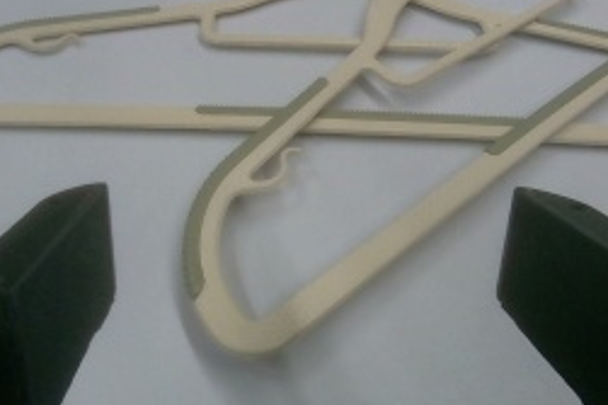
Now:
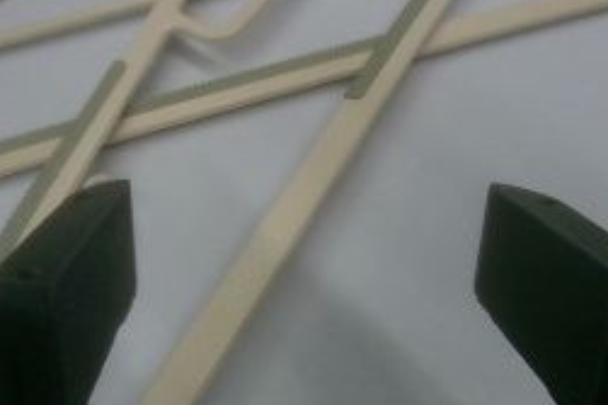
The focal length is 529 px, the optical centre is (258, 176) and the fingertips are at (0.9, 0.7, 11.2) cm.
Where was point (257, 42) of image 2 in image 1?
[425, 96]
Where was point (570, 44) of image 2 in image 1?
out of view
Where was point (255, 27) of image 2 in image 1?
[427, 85]
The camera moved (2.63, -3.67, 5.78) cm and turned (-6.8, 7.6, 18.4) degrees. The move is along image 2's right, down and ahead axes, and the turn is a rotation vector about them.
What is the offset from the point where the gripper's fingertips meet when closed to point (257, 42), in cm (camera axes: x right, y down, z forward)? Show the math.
Same point in image 1: (425, 96)
Lens distortion: small
Corrected for the turn = (425, 96) rotated by (6.8, -7.6, -18.4) degrees = (312, -4)
Shift in x = 312 − 257 = 55 px
Pixels from centre = 312 − 258 = 54 px
Depth = (focal length × move right − pixels from centre × move ahead) ÷ shift = (529 × 2.63 − 54 × 5.78) ÷ 55 = (1391.27 − 312.12) ÷ 55 = 1079.15 ÷ 55 = 19.6 cm
Right of the camera = (x − centre x) × depth ÷ focal length = (257 − 258) × 19.6 ÷ 529 = 0.0 cm
Down from the camera = (y − centre y) × depth ÷ focal length = (42 − 176) × 19.6 ÷ 529 = -5.0 cm
From the fingertips = (right, down, depth) − fingertips = (0.0, -5.0, 19.6) − (0.9, 0.7, 11.2) = (-0.9, -5.7, 8.4) cm
Between the fingers? no
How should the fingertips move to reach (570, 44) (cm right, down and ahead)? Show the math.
Same point in image 1: out of view, so can't triangulate
Depth by eye ≈ 19.2 cm
Right of the camera = (x − centre x) × depth ÷ focal length = (570 − 258) × 19.2 ÷ 529 = 11.3 cm
Down from the camera = (y − centre y) × depth ÷ focal length = (44 − 176) × 19.2 ÷ 529 = -4.8 cm
From the fingertips = (right, down, depth) − fingertips = (11.3, -4.8, 19.2) − (0.9, 0.7, 11.2) = (10.4, -5.5, 8.0) cm
Between the fingers? no
